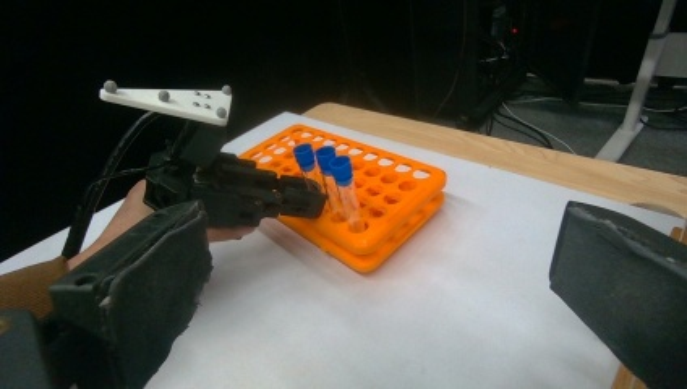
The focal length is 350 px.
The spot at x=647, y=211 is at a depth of 31.3 centimeters.
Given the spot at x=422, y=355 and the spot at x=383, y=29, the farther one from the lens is the spot at x=383, y=29.
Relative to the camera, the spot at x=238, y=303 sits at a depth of 31.7 centimeters.
